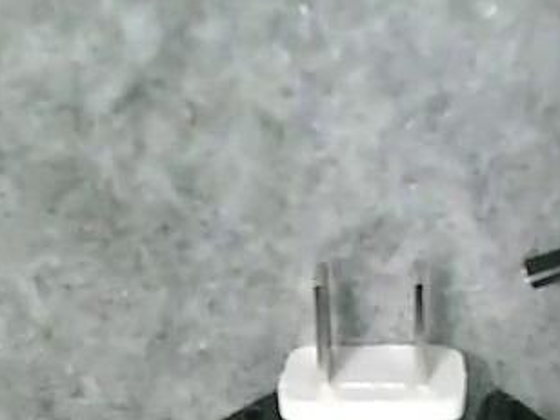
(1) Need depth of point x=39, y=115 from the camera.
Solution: about 10.6 cm
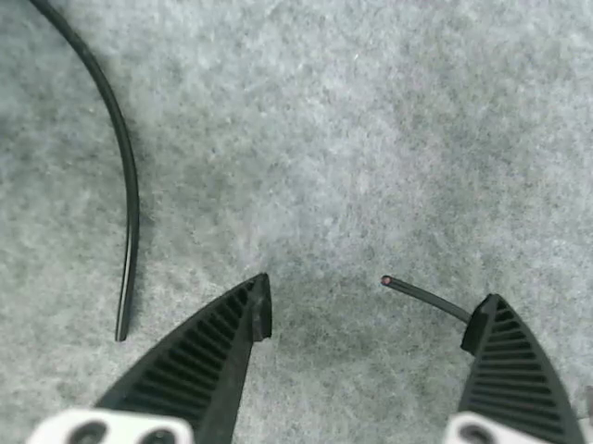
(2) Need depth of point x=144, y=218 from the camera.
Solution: about 12.8 cm
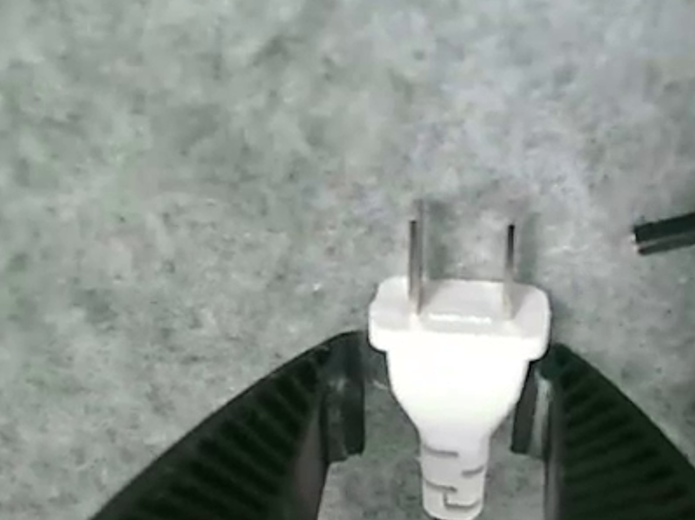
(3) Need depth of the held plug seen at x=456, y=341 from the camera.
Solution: about 10.6 cm
